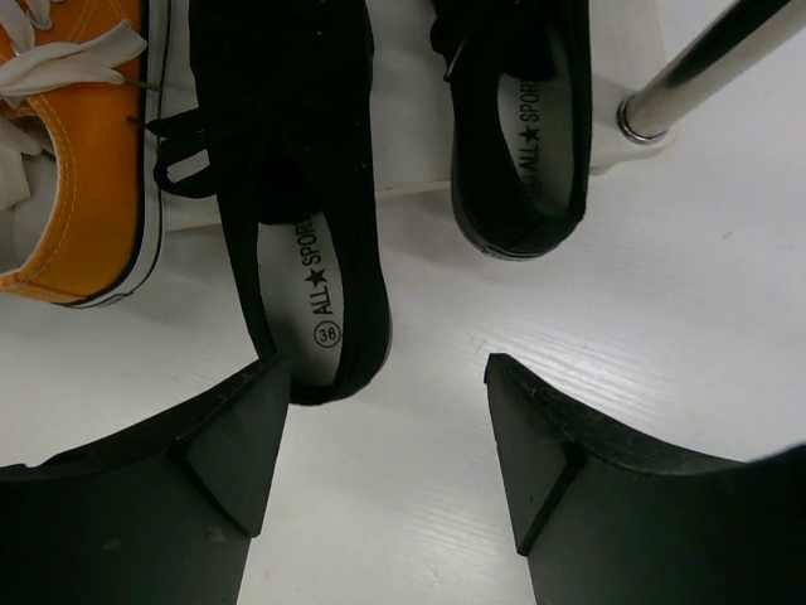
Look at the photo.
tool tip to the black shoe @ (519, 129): 16 centimeters
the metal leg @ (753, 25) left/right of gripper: right
